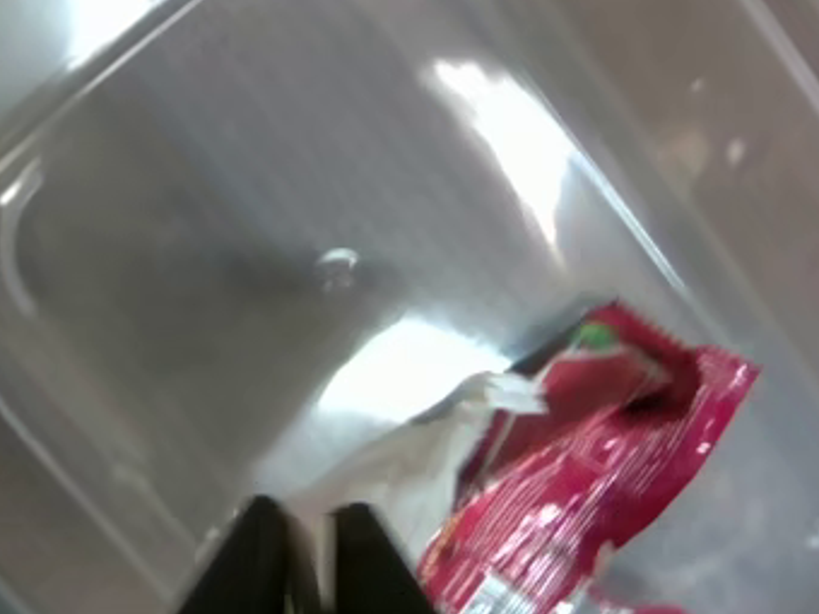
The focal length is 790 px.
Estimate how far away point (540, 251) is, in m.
0.239
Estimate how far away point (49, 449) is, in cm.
22.3
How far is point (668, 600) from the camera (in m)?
0.251
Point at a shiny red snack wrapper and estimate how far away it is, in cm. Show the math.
Location: (581, 470)
Edges: (500, 419), (636, 534)
Apparent size = √((636 − 500)² + (534 − 419)²) = 178 px
Real size ≈ 4.8 cm
Depth = focal length × real size / apparent size = 790 × 4.8 / 178 = 21.3 cm
